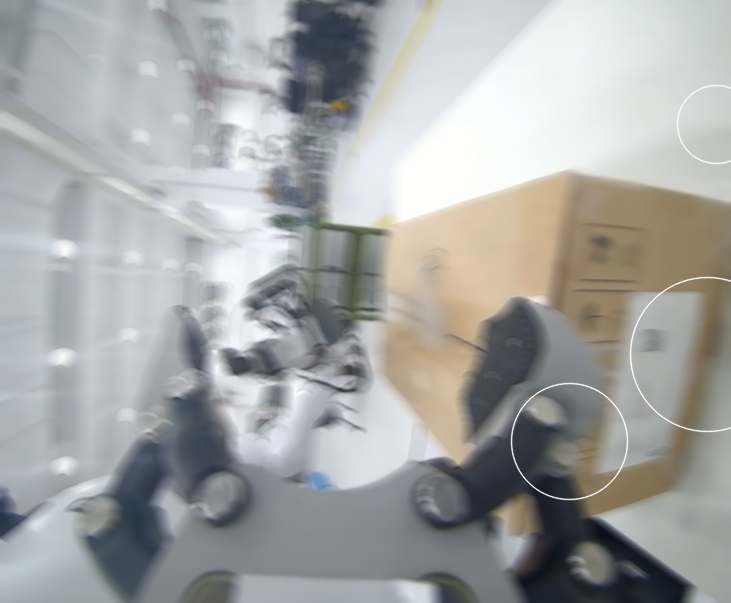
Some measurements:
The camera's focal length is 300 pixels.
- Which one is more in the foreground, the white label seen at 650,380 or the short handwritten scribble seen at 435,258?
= white label
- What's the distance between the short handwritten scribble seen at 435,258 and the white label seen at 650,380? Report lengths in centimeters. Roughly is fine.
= 20
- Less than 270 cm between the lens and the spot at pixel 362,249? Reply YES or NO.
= YES
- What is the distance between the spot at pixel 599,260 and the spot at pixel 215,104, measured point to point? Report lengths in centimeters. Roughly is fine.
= 781
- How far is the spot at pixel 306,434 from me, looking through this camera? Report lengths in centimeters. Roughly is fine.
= 64
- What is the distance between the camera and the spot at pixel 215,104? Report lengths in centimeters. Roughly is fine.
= 587
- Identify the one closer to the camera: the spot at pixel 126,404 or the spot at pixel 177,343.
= spot at pixel 177,343
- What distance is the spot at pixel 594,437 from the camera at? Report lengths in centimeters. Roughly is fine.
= 21
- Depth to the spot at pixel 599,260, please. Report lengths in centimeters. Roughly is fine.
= 18
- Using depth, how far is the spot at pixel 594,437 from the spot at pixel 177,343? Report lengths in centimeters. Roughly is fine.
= 26
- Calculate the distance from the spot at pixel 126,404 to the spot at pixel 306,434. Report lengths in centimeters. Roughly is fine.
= 595
